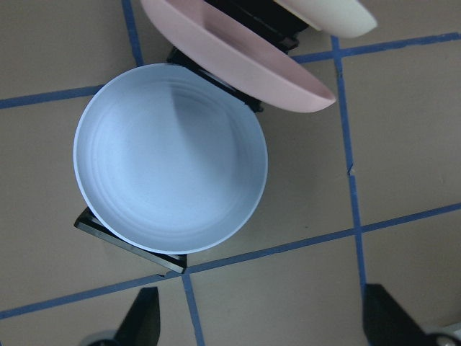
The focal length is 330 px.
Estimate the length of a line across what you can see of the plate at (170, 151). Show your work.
Physical size ≈ 19.7 cm
Opposite edges: (83, 112), (252, 211)
Apparent size = √((252 - 83)² + (211 - 112)²) = 196 px
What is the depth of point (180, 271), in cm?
34.9
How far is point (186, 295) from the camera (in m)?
0.434
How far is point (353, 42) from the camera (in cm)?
42.4
